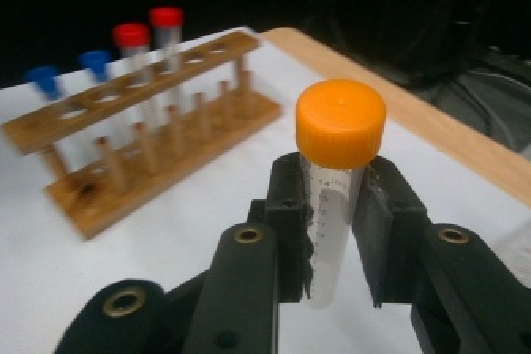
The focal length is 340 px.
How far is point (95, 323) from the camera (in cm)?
5.2
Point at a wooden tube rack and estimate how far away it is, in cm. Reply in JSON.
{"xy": [98, 192], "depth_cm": 29.8}
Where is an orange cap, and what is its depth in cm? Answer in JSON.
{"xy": [340, 109], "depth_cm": 6.4}
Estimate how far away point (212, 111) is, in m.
0.39
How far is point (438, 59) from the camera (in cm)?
157.0
